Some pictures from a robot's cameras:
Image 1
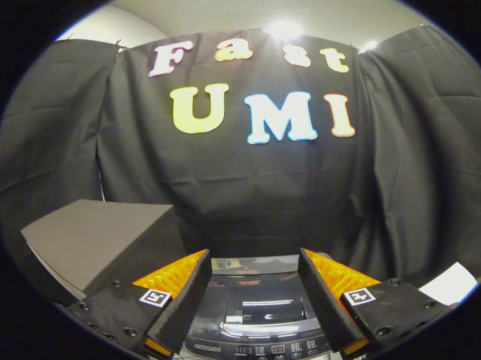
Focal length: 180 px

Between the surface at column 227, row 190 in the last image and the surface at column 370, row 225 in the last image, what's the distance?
86.6 centimeters

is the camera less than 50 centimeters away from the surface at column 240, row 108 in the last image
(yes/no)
No

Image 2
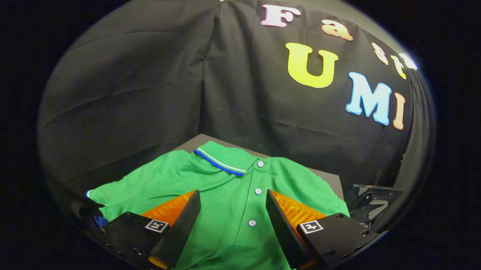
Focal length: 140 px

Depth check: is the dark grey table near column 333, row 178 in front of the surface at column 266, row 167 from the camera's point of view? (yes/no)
No

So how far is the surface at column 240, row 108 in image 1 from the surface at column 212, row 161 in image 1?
34.6 centimeters

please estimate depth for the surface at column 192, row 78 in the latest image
67.6 centimeters

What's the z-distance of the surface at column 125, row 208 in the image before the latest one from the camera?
36.4 centimeters

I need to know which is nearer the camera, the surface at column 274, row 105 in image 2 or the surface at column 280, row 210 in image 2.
The surface at column 280, row 210 in image 2

